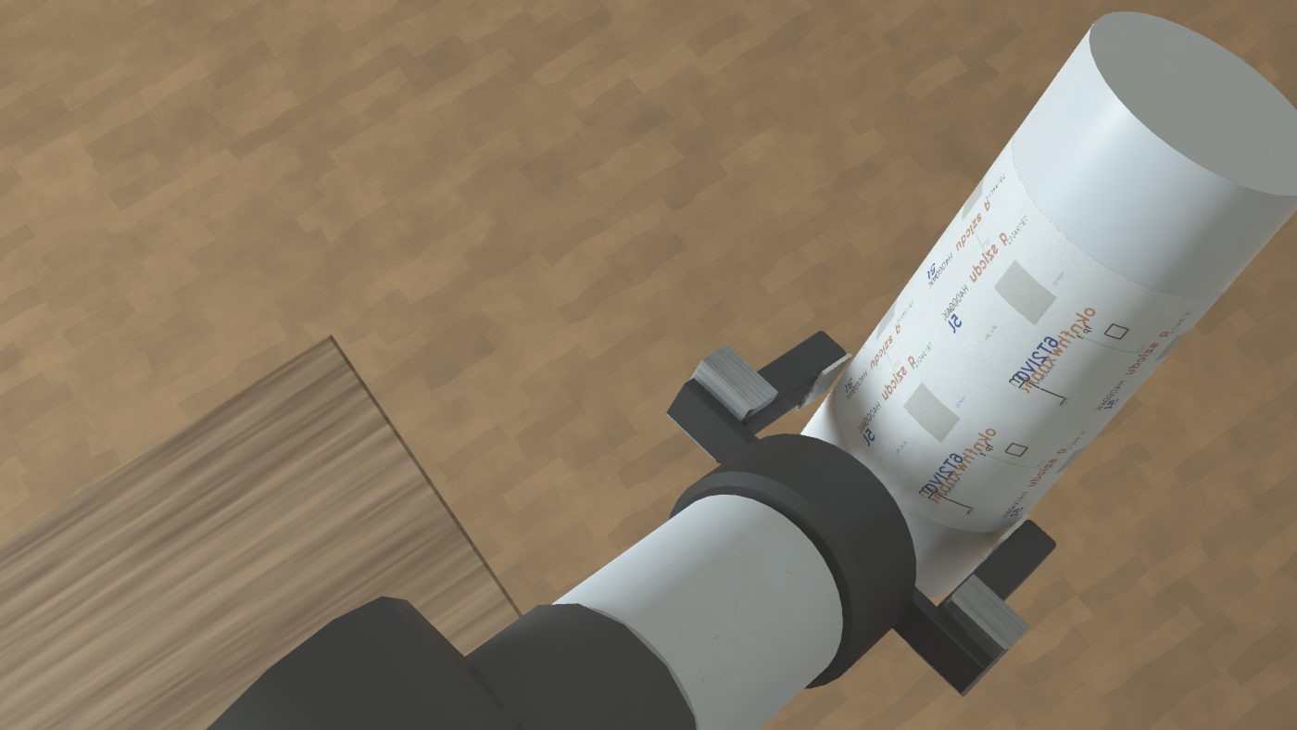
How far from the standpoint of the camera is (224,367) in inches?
72.70

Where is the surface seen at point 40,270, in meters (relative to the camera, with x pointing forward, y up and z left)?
(1.887, 0.103, 0.657)

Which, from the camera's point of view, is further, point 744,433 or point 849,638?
point 744,433

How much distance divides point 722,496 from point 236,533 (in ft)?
1.34

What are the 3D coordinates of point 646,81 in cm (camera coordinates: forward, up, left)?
(196.1, 31.9, 0.3)

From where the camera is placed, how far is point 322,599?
82.3 cm

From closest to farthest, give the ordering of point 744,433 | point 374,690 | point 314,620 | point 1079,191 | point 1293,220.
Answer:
point 374,690, point 1079,191, point 744,433, point 314,620, point 1293,220

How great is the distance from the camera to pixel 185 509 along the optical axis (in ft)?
2.75

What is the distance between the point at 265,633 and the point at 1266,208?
52.0 centimetres

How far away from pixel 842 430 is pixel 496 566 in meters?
1.24

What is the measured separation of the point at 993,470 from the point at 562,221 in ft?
4.57

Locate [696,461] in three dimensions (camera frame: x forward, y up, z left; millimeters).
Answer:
(1807, -100, -49)

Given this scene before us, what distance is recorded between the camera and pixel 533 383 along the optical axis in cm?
183.8

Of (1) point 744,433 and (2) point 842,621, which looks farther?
(1) point 744,433

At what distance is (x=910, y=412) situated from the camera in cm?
53.8

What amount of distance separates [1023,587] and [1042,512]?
0.08 meters

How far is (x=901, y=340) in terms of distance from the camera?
0.54 meters

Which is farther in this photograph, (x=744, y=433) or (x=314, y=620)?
(x=314, y=620)

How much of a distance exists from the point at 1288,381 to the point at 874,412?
1.42 metres

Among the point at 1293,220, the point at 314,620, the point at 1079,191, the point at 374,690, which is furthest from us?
the point at 1293,220

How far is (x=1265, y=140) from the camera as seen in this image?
48.3cm

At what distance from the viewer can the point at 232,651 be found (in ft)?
2.67

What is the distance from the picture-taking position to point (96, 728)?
0.80m
